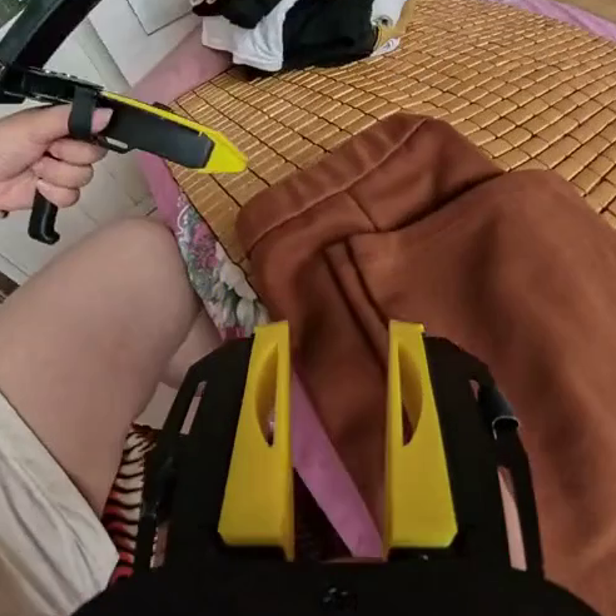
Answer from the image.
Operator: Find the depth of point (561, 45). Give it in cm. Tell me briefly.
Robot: Approximately 43.5cm.
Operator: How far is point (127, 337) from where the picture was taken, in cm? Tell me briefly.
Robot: It's about 33.4cm away.
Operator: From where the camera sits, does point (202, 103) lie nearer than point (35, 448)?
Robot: no
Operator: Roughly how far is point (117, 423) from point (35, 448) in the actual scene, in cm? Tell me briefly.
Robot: Estimated: 8.8cm.
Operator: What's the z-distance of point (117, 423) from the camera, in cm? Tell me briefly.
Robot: Roughly 29.8cm.
